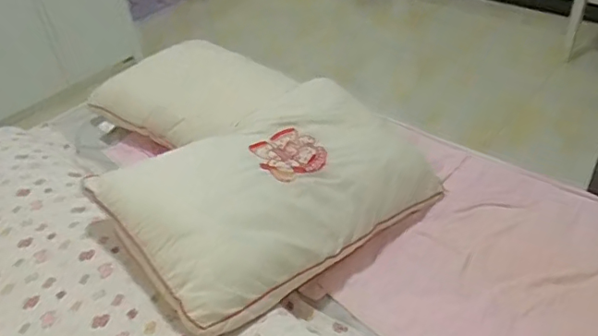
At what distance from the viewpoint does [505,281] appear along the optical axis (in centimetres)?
106.2

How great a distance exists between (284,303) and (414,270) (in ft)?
0.901

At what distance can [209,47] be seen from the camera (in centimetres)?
154.0

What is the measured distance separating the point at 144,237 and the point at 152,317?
0.135 metres

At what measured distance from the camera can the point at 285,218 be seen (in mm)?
992

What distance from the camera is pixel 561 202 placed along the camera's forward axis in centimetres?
119.9

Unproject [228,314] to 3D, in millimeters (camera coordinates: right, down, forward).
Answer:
(-111, 232, 857)

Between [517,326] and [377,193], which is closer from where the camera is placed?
[517,326]

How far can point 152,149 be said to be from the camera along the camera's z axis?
1459 mm

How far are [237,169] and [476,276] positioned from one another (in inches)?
20.70

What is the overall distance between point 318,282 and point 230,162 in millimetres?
292

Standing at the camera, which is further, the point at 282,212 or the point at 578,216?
the point at 578,216

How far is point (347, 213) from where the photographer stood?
1.097 meters

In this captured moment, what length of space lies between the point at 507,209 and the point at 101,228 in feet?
2.851

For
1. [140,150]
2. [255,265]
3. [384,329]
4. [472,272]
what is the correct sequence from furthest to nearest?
[140,150], [472,272], [384,329], [255,265]

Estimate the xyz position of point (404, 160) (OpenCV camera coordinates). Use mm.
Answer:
(233, -17, 1191)

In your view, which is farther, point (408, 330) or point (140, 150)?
point (140, 150)

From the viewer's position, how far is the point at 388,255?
1.125m

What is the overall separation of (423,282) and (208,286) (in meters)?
0.444

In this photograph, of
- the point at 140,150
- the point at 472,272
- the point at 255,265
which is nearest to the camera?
the point at 255,265

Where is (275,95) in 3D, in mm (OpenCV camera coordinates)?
(-58, -182, 1364)

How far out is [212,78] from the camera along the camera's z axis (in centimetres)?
149.9

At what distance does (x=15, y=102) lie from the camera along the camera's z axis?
236.4cm
